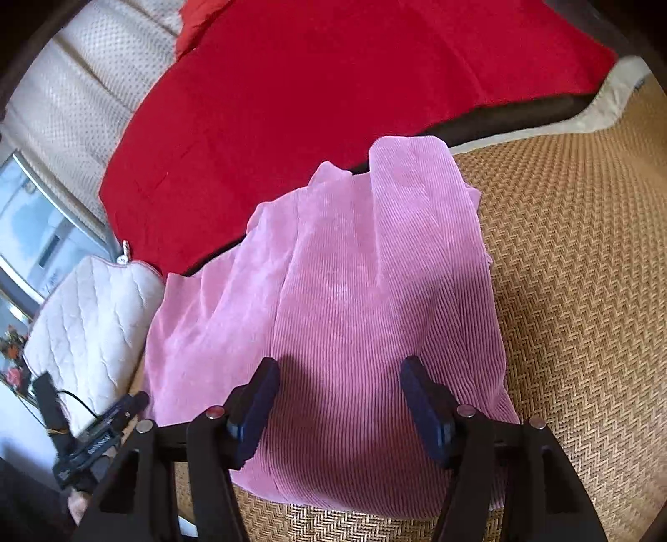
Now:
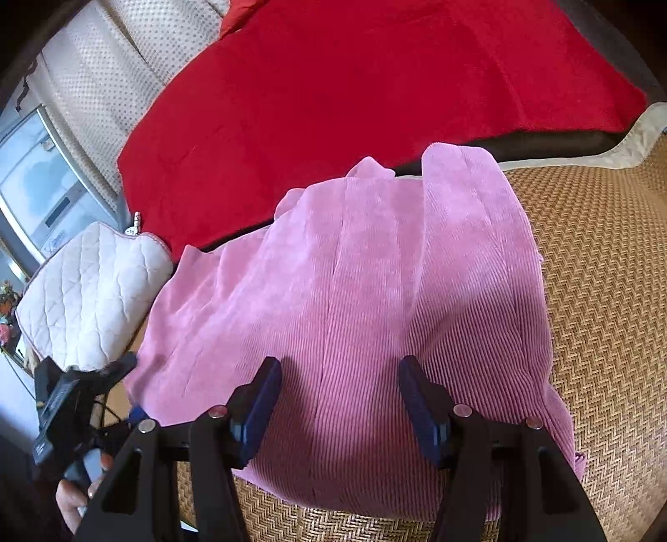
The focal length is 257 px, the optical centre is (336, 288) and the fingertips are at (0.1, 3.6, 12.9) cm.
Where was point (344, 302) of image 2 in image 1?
[295, 316]
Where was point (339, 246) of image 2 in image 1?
[294, 263]
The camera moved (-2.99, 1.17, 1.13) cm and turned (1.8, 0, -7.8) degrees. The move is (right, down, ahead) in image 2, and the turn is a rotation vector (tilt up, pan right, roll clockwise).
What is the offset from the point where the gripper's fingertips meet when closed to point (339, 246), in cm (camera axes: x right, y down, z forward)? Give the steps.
In image 1: (294, 263)
Lens distortion: small
Without the rotation = (294, 263) rotated by (-1.8, 0, 7.8) degrees = (297, 266)
Parallax in x = 297 - 339 = -42 px
Pixels from centre = 297 - 336 = -39 px
Depth = (focal length * move right - pixels from centre * move ahead) / parallax = (257 * (-2.99) - (-39) * 1.13) / (-42) = (-768.43 - (-44.07)) / (-42) = -724.36 / (-42) = 17.2 cm
Right of the camera = (x - centre x) * depth / focal length = (339 - 336) * 17.2 / 257 = 0.2 cm
Down from the camera = (y - centre y) * depth / focal length = (246 - 288) * 17.2 / 257 = -2.8 cm
Offset = (right, down, depth) - fingertips = (0.2, -2.8, 17.2) - (0.1, 3.6, 12.9) = (0.1, -6.4, 4.3) cm
Between the fingers? no
